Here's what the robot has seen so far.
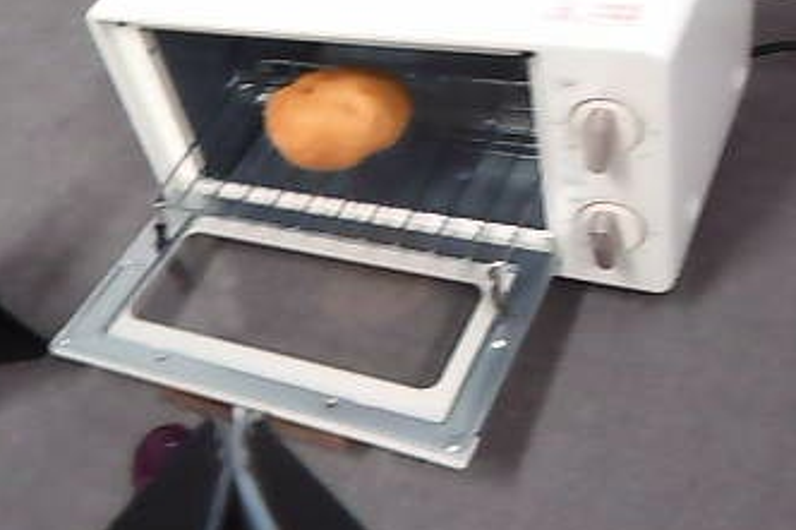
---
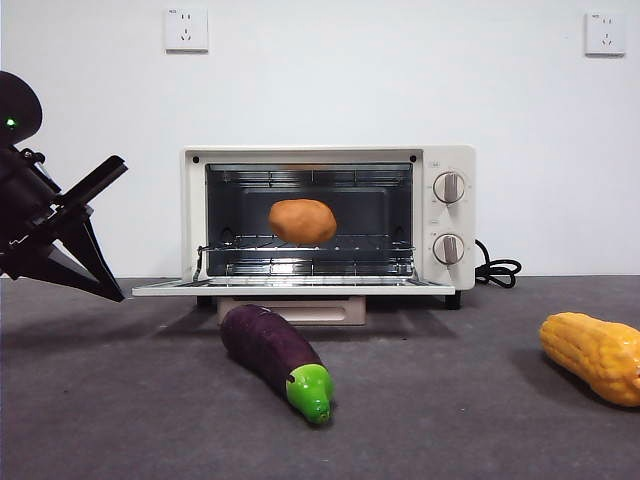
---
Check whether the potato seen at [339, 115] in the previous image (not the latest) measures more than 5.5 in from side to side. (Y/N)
N
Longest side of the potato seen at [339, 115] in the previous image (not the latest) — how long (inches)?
3.6 in.
